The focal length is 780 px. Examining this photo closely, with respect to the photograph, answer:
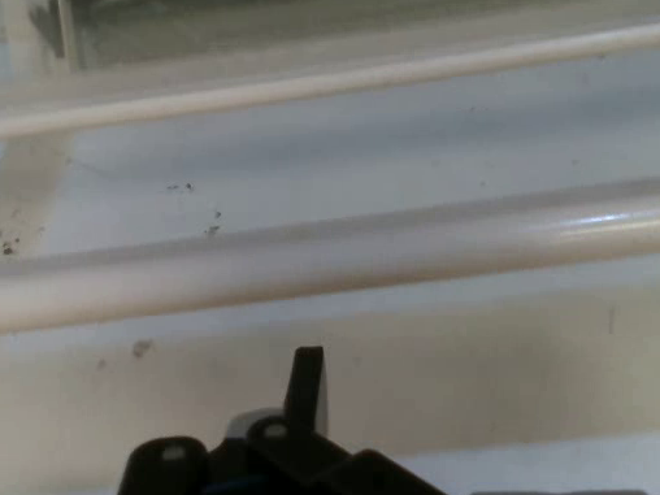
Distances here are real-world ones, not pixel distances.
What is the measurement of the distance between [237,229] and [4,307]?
0.562 feet

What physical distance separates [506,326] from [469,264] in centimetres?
12.8

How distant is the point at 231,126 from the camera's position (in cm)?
42.1

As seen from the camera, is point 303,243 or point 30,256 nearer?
point 303,243

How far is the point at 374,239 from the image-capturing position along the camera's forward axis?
0.684ft

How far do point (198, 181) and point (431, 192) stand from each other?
0.120 metres

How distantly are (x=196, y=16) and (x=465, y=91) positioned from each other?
16.5 cm

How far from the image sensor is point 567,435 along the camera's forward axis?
296 millimetres

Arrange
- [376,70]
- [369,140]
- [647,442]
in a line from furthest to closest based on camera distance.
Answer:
[369,140], [647,442], [376,70]

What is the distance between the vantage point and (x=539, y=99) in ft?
1.300

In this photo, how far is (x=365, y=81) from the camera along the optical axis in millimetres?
193

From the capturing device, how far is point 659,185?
0.661 feet

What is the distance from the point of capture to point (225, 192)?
395 millimetres

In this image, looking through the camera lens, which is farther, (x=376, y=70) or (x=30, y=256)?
(x=30, y=256)

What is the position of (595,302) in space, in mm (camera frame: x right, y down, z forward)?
(110, 23, 326)

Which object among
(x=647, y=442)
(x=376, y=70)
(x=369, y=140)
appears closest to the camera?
(x=376, y=70)

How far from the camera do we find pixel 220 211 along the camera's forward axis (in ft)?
1.275

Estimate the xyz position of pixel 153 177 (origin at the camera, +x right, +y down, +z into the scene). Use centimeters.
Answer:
(-9.1, -3.6, 40.9)

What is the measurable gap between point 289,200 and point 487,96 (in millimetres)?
117

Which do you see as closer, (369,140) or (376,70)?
(376,70)

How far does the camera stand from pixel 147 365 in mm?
344

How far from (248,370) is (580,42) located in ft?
0.666

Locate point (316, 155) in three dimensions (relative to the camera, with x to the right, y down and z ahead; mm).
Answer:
(-7, -47, 400)
